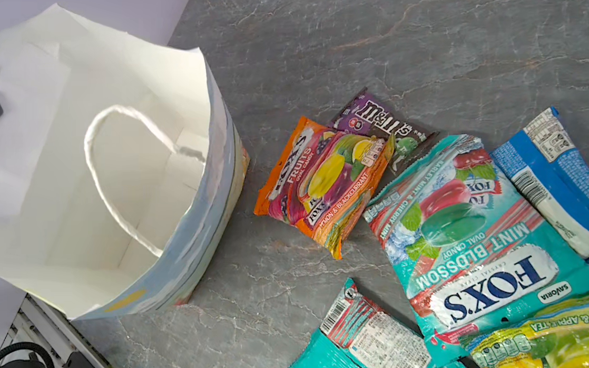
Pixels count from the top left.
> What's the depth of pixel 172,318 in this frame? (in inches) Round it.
approx. 18 inches
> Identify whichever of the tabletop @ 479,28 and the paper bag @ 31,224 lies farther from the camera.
the tabletop
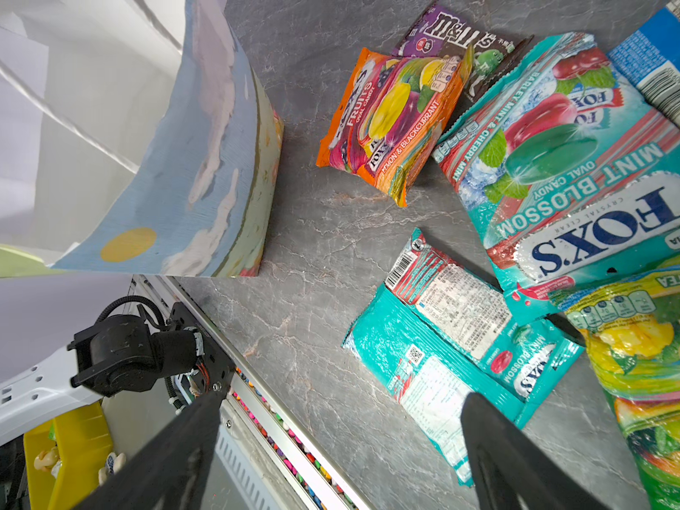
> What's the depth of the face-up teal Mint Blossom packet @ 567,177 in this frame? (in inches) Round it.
approx. 8 inches
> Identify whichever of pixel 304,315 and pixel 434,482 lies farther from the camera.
pixel 304,315
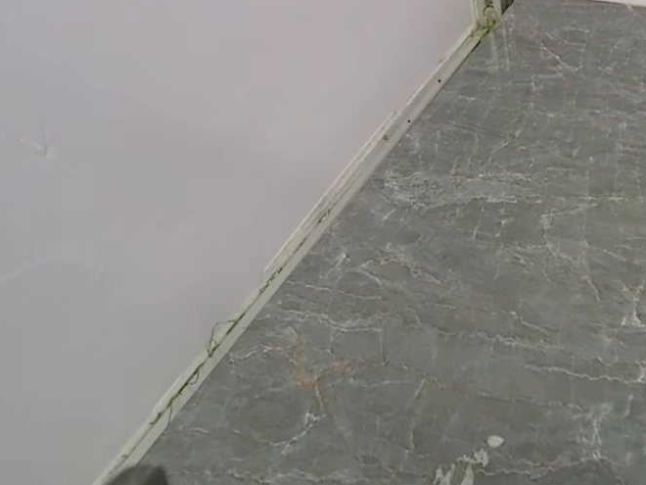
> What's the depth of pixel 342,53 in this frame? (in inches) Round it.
approx. 20 inches
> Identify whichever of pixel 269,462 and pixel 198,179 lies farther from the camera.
pixel 198,179
